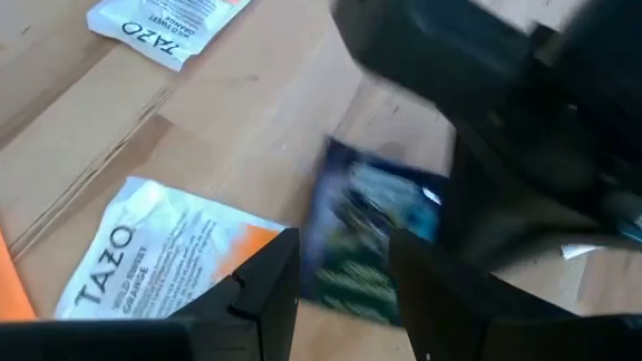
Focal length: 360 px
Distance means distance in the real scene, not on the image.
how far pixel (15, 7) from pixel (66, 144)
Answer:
3.7 inches.
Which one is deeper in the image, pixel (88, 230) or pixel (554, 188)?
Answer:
Pixel (88, 230).
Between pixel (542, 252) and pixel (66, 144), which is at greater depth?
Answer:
Pixel (66, 144).
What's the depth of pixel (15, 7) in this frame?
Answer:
7.6 inches.
